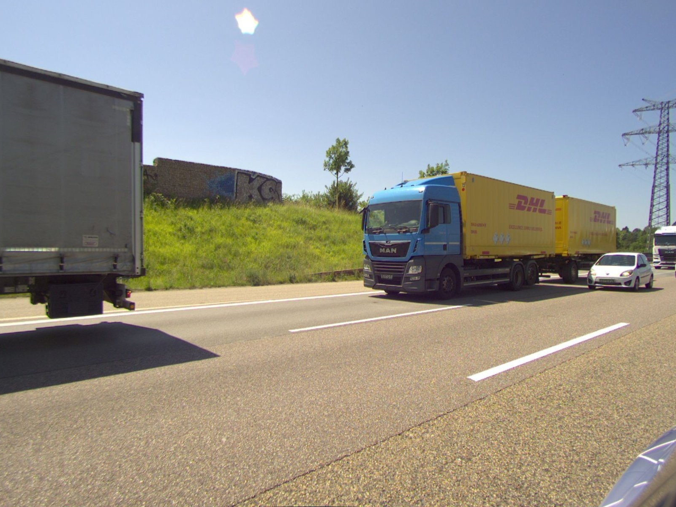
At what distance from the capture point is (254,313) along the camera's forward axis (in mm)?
9718

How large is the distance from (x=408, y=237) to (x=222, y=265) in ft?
36.3

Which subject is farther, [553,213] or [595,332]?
[553,213]

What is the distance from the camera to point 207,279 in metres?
18.9

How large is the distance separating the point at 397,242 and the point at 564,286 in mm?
9368

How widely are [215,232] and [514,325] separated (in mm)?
17602

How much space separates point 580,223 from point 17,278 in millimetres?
21892

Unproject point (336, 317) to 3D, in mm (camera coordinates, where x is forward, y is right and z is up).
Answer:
(9214, -51, -1353)

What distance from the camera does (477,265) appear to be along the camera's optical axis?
15906 millimetres

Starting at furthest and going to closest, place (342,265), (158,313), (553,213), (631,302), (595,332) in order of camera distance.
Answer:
(342,265)
(553,213)
(631,302)
(158,313)
(595,332)

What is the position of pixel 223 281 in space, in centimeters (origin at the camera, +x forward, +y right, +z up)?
(1885, -522, -122)

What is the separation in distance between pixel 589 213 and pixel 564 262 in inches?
104

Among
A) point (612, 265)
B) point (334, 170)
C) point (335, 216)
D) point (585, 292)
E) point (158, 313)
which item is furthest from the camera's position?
point (334, 170)

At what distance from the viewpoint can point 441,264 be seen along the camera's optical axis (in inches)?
501

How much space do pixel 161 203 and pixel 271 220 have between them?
6582 millimetres

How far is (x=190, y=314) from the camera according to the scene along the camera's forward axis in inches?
370

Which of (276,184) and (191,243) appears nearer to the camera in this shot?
(191,243)

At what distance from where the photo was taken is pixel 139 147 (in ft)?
22.2

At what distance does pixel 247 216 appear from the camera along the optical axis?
1016 inches

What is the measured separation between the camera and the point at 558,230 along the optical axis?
66.2 ft

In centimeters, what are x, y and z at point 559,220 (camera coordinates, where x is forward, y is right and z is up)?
(2017, 1029, 149)

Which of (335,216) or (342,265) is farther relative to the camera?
(335,216)

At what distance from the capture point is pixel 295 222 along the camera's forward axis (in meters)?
27.4
